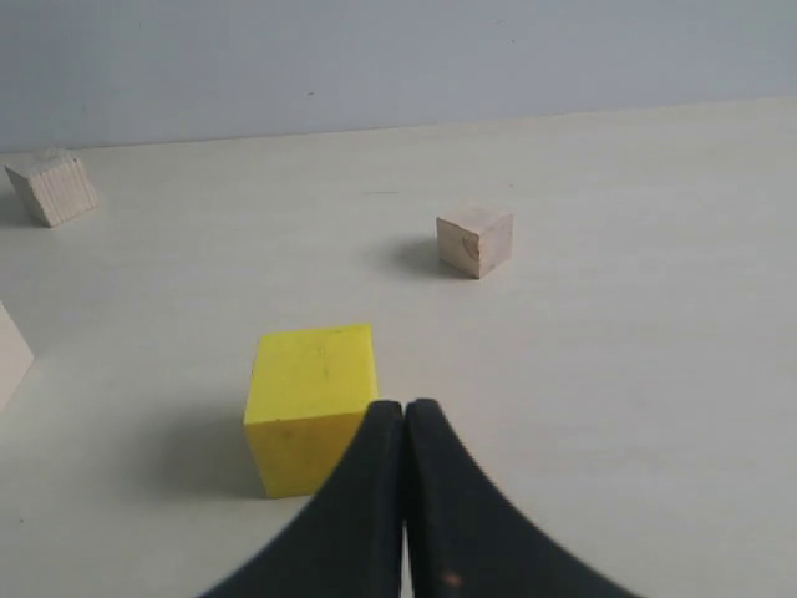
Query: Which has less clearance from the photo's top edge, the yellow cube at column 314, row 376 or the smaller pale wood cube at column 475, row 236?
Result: the smaller pale wood cube
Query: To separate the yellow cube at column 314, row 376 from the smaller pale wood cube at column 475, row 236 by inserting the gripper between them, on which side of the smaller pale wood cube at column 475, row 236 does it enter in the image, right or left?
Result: left
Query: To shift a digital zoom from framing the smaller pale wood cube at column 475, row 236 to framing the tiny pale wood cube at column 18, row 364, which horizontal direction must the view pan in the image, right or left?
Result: left
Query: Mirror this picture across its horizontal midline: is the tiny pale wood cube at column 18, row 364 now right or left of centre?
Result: left
